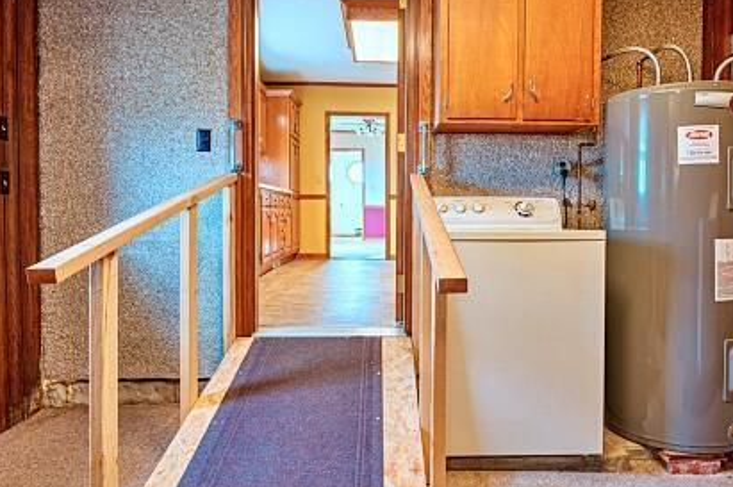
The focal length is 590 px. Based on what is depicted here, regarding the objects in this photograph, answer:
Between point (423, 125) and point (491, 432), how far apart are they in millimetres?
1477

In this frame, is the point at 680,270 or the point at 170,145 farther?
the point at 170,145

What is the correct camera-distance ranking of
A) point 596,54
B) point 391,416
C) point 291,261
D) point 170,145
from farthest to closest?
1. point 291,261
2. point 170,145
3. point 596,54
4. point 391,416

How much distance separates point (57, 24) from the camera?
305 cm

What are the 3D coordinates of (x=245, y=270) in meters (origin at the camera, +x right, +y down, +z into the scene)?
(-0.62, 0.14, 3.07)

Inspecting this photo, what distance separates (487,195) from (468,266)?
693mm

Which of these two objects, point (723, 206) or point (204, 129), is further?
point (204, 129)

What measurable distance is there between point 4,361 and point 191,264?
1248mm

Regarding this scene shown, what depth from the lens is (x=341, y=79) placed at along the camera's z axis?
747cm

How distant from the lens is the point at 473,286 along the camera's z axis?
93.8 inches

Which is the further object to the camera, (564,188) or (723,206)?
(564,188)

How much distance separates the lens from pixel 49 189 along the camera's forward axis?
310 cm

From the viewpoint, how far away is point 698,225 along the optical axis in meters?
2.29

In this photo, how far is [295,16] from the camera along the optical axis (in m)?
4.93

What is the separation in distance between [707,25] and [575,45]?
0.85 meters

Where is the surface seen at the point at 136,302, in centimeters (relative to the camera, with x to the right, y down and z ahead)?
(-118, 30, 313)

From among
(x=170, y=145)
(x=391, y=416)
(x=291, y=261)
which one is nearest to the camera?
(x=391, y=416)

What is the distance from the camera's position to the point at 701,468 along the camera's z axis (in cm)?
234

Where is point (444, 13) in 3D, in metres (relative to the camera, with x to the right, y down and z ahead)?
(0.36, -1.04, 2.62)

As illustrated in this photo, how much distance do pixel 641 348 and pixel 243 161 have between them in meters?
2.08

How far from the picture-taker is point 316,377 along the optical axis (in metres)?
2.51

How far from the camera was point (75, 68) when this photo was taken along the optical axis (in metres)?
3.06

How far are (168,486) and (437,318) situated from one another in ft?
3.14
